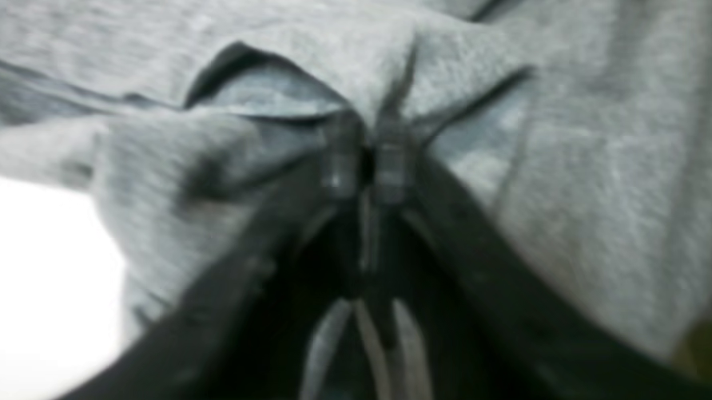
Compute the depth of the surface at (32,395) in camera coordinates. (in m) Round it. 0.13
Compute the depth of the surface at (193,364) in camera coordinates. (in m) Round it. 0.06
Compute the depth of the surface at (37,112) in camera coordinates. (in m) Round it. 0.13
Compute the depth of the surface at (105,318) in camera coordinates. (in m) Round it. 0.14
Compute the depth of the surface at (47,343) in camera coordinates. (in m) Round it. 0.13
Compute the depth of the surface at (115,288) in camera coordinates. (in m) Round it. 0.14
